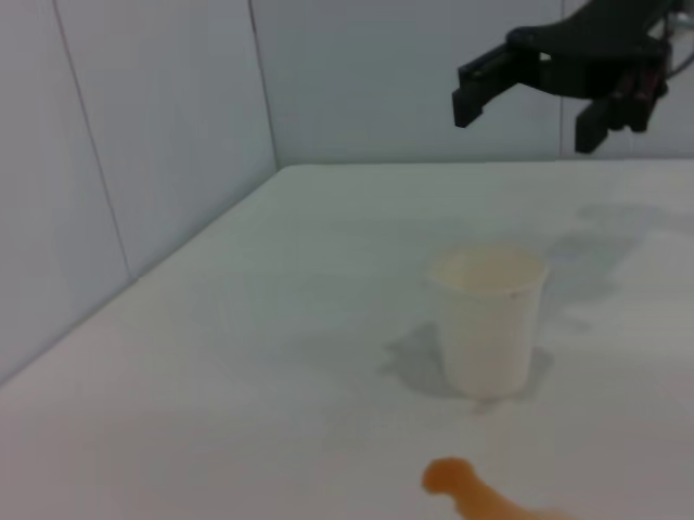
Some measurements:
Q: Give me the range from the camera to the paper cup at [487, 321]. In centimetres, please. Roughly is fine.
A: about 38 cm
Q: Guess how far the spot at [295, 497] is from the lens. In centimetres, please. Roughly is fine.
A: about 35 cm
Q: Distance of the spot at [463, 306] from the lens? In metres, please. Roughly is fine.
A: about 0.38 m
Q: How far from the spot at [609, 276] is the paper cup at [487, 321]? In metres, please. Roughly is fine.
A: about 0.22 m
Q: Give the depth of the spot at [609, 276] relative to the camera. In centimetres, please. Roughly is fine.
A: about 55 cm
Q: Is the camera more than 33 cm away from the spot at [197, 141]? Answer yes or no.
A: yes
